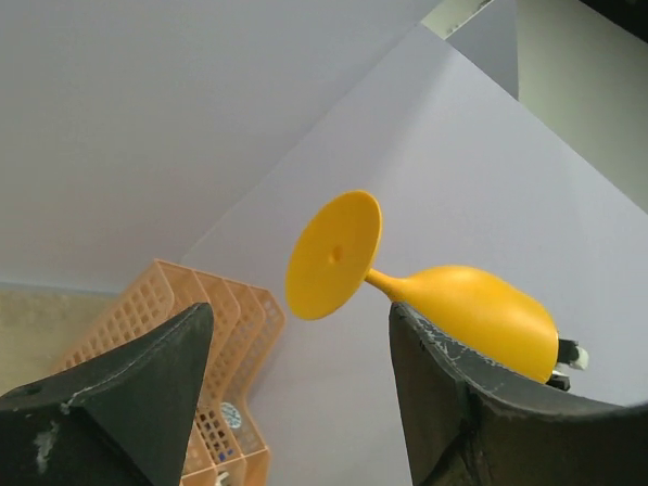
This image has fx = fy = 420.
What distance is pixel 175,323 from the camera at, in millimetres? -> about 118 millimetres
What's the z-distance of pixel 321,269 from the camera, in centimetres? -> about 23.3 centimetres
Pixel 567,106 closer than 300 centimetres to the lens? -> yes
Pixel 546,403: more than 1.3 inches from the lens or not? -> yes
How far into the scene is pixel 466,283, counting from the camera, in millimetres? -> about 261 millimetres
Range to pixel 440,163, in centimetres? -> about 86.6 centimetres
